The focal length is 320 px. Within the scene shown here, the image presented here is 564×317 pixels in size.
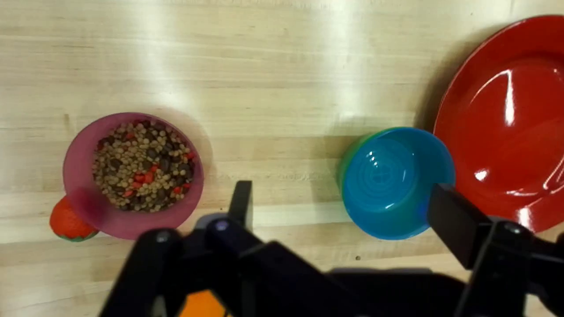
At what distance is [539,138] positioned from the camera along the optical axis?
15.34 inches

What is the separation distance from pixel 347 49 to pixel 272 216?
20.0 cm

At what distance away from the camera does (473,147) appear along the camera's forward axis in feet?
1.245

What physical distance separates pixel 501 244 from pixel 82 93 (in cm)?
34.4

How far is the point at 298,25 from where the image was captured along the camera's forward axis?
326mm

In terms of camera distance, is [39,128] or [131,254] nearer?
[131,254]

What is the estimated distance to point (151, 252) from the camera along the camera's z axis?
0.321 feet

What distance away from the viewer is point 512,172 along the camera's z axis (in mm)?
395

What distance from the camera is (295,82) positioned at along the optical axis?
338 millimetres

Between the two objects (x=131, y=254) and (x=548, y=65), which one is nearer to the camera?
(x=131, y=254)

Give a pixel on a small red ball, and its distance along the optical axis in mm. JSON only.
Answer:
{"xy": [71, 220], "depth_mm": 296}

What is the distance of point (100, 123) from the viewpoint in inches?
11.13

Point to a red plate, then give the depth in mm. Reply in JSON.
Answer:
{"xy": [506, 132], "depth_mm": 382}

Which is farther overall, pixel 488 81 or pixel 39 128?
pixel 488 81

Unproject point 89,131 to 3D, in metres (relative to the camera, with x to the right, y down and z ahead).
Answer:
(-0.167, -0.023, 0.280)

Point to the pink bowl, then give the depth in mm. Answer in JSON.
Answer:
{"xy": [81, 164], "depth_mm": 294}

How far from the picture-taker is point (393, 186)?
369 mm

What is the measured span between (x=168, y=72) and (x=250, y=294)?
27.4 centimetres

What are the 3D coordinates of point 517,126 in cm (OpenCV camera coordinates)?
(27.7, -3.8, 38.2)

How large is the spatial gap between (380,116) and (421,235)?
6.48 inches

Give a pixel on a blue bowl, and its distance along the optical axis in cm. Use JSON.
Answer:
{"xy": [381, 176], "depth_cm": 36.4}
